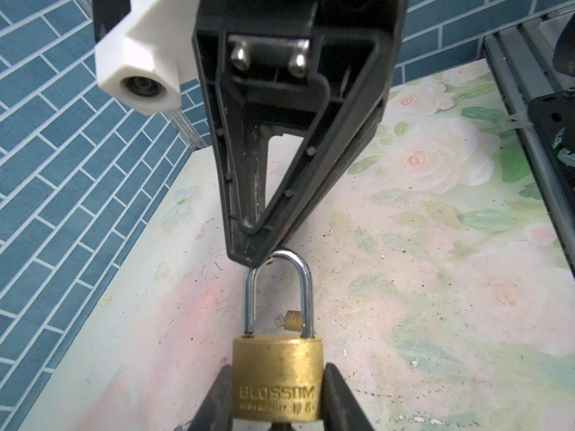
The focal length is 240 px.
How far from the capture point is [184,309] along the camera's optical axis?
37.1 cm

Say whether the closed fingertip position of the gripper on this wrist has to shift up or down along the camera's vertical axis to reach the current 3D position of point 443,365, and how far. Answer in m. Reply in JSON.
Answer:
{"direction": "down", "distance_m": 0.065}

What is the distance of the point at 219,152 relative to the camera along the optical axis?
93mm

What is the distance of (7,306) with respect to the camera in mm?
389

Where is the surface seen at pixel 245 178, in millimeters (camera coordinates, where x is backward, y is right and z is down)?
(-107, -19, -14)

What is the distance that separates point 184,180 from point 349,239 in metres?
0.51

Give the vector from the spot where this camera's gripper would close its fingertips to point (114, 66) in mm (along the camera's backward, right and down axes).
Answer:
(-27, -77, -124)

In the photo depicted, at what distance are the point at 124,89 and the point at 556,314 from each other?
34.6 cm

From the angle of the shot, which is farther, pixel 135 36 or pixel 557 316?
pixel 557 316

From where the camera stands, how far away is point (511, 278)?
9.07 inches

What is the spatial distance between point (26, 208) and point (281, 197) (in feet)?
1.93

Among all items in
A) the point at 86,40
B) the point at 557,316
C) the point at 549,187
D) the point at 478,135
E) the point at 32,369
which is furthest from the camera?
the point at 86,40

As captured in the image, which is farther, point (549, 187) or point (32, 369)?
point (32, 369)

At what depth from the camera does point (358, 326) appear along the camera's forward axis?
0.834 feet

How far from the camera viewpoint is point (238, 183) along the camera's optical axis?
0.319 feet

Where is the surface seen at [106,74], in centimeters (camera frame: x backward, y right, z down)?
(-12.1, -8.9, -6.4)

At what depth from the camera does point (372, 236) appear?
31.5 cm

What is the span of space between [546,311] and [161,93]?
0.33 meters

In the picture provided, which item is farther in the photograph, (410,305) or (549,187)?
(549,187)

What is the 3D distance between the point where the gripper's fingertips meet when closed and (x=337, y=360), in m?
0.18

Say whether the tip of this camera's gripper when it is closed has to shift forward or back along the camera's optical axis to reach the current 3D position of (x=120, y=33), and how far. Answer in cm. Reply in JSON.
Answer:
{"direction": "forward", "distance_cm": 2.2}

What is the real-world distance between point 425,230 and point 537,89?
246 mm

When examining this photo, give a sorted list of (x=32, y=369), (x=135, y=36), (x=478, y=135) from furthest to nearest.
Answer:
1. (x=32, y=369)
2. (x=478, y=135)
3. (x=135, y=36)

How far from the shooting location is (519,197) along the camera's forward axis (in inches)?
10.79

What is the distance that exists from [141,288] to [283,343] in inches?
18.41

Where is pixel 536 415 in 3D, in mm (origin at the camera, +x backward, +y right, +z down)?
(-172, 180, 135)

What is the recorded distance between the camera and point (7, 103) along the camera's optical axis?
42.8cm
